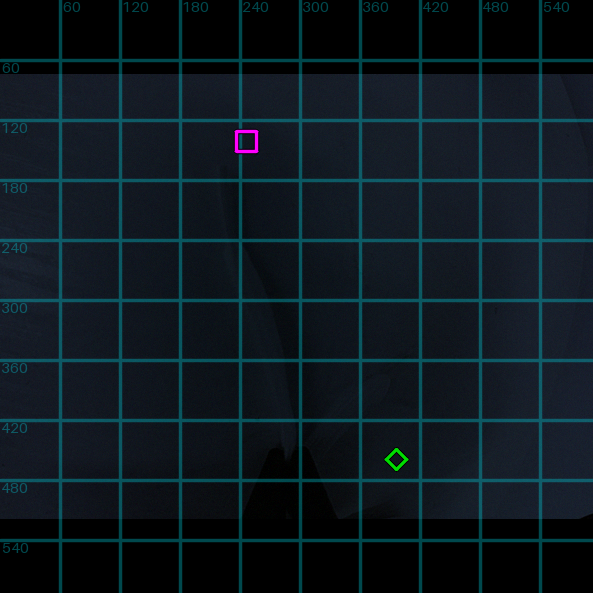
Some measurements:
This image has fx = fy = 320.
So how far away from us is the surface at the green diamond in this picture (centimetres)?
13.5 centimetres

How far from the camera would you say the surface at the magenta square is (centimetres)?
7.2 centimetres

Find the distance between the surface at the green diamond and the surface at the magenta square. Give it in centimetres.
14.7 centimetres

